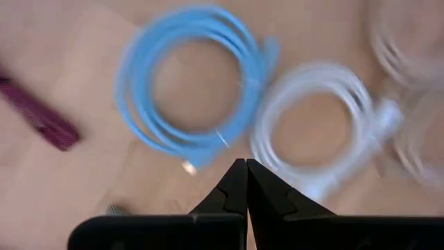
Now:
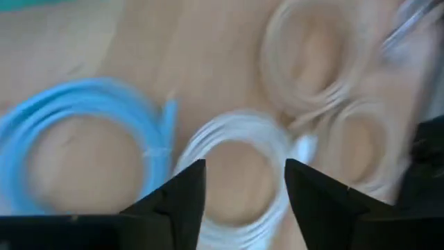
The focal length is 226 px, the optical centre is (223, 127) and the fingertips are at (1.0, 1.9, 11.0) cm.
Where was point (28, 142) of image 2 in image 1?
[158, 52]
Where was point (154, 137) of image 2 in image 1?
[254, 70]
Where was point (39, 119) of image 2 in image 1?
[169, 34]
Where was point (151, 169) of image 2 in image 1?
[245, 98]
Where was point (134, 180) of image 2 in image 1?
[228, 104]
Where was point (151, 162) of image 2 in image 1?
[248, 91]
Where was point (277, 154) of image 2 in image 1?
[358, 111]
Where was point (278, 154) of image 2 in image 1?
[359, 111]
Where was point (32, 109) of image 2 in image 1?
[166, 24]
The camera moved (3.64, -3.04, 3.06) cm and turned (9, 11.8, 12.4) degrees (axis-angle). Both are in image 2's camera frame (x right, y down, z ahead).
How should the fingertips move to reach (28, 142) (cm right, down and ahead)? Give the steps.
Same point in image 1: (158, 52)
Lens distortion: small
Corrected for the turn = (158, 52) rotated by (-9, -11.8, -12.4) degrees = (95, 106)
Shift in x = 95 - 28 = 67 px
Pixels from centre = 95 - 223 = -128 px
Depth = (focal length · move right - pixels from centre · move ahead) / shift = (226 · 3.64 - (-128) · 3.06) / 67 = (822.64 - (-391.68)) / 67 = 1214.32 / 67 = 18.1 cm
Right of the camera ≈ -15.9 cm
Down from the camera ≈ 1.2 cm
From the fingertips = (right, down, depth) - fingertips = (-15.9, 1.2, 18.1) - (1.0, 1.9, 11.0) = (-16.9, -0.7, 7.1) cm
Between the fingers? no
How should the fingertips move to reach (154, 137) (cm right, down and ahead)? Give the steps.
Same point in image 1: (254, 70)
Lens distortion: small
Corrected for the turn = (254, 70) rotated by (-9, -11.8, -12.4) degrees = (198, 106)
Shift in x = 198 - 154 = 44 px
Pixels from centre = 198 - 223 = -25 px
Depth = (focal length · move right - pixels from centre · move ahead) / shift = (226 · 3.64 - (-25) · 3.06) / 44 = (822.64 - (-76.5)) / 44 = 899.14 / 44 = 20.4 cm
Right of the camera = (x - centre x) · depth / focal length = (154 - 223) · 20.4 / 226 = -6.2 cm
Down from the camera = (y - centre y) · depth / focal length = (137 - 127) · 20.4 / 226 = 0.9 cm
From the fingertips = (right, down, depth) - fingertips = (-6.2, 0.9, 20.4) - (1.0, 1.9, 11.0) = (-7.2, -1.0, 9.4) cm
Between the fingers? no
